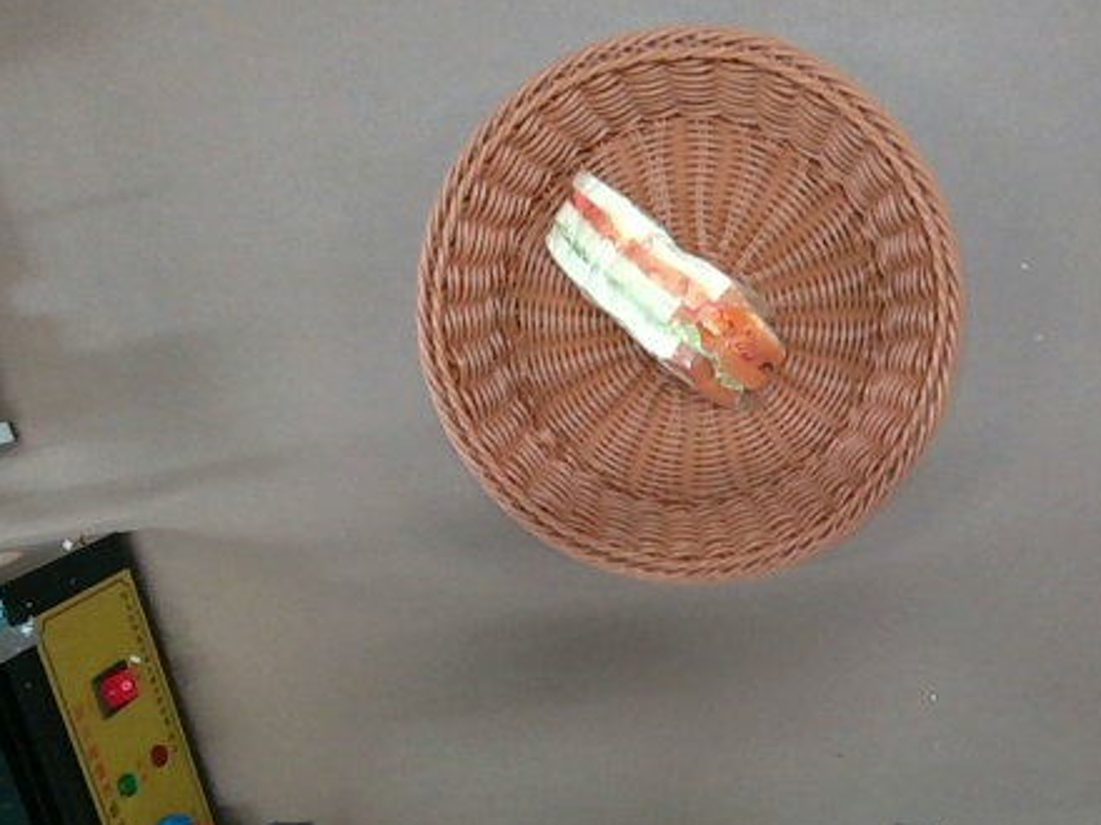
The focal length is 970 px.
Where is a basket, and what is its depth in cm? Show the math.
Pixel: (769, 166)
Edge pixels: (690, 28), (690, 578)
Size in the image = 578 - 28 = 550 px
Actual size ≈ 28.9 cm
Distance from the camera = focal length · actual size / size in the image = 970 · 28.9 / 550 = 51.0 cm
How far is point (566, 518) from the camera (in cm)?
56.4
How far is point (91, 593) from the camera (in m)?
0.575
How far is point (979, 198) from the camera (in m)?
0.555
